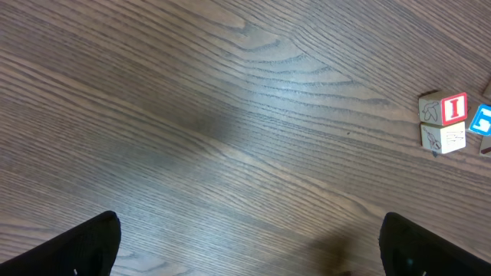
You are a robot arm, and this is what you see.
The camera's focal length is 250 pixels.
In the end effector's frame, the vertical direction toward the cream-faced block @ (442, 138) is down.
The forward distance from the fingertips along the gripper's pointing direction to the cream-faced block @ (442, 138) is 17.6 cm.
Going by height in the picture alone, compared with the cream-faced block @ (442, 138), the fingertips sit lower.
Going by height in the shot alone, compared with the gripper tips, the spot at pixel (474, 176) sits higher.
